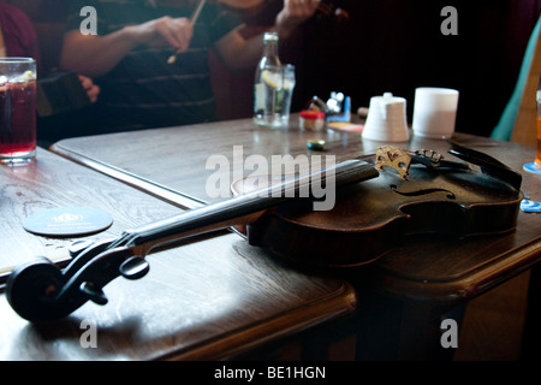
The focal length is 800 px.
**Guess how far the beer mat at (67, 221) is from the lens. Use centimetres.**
It's about 86.4 centimeters away.

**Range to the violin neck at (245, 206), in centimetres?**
75.5 centimeters from the camera.

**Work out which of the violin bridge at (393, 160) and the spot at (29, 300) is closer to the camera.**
I'd say the spot at (29, 300).

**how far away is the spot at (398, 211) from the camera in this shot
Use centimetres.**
Estimated at 80.0 centimeters.

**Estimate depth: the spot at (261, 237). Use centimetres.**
It's roughly 78.7 centimeters from the lens.

